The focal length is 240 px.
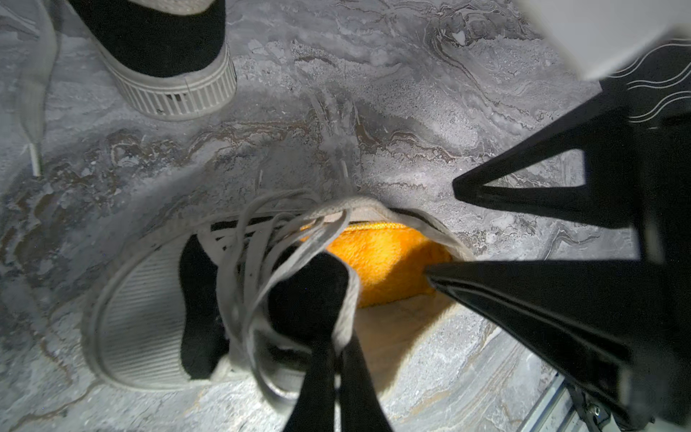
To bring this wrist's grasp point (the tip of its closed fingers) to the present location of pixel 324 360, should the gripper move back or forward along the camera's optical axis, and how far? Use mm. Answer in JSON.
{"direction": "back", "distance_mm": 21}

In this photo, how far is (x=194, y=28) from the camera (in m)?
0.13

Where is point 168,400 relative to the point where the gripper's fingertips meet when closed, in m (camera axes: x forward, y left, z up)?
(0.060, 0.110, -0.068)

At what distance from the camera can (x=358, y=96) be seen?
0.23 meters

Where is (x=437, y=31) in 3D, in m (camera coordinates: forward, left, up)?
(0.284, -0.115, 0.191)

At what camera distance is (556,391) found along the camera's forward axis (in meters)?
0.28

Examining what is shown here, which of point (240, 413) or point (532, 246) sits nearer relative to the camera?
point (240, 413)

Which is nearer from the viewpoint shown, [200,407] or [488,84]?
[200,407]

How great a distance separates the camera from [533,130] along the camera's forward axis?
1.078 feet

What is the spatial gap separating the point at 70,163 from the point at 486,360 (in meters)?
0.38

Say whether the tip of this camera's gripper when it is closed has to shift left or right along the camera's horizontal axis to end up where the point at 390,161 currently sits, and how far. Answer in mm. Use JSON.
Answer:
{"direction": "right", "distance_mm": 50}

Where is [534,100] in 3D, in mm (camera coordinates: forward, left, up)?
(339, -275, 136)

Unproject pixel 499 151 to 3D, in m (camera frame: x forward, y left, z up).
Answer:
(0.299, -0.197, 0.061)

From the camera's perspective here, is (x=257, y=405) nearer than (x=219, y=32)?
No

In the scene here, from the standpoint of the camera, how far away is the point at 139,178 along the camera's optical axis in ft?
0.54

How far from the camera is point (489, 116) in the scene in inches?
11.79

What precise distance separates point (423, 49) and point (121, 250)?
12.83 inches

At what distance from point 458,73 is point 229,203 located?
289mm

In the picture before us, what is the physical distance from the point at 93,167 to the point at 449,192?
29.8 cm

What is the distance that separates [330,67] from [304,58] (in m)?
0.03

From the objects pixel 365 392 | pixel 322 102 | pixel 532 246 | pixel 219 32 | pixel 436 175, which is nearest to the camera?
pixel 365 392

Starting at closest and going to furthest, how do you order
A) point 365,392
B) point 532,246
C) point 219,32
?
point 365,392
point 219,32
point 532,246

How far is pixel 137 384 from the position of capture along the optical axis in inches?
5.65

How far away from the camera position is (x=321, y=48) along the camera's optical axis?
226 mm

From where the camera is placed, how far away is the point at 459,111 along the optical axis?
282mm

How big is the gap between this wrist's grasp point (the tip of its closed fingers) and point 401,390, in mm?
168
